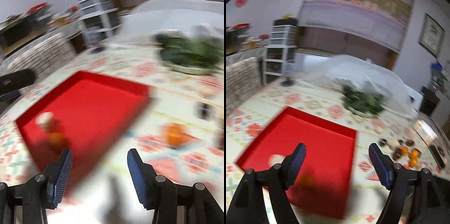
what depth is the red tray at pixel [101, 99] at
0.303 meters
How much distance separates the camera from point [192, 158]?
0.165 meters
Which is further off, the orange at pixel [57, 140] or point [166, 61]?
point [166, 61]
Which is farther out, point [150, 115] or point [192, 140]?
point [150, 115]
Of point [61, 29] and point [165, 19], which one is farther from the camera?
point [61, 29]
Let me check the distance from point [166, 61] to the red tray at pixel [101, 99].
0.199 meters
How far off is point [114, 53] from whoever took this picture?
0.500 meters
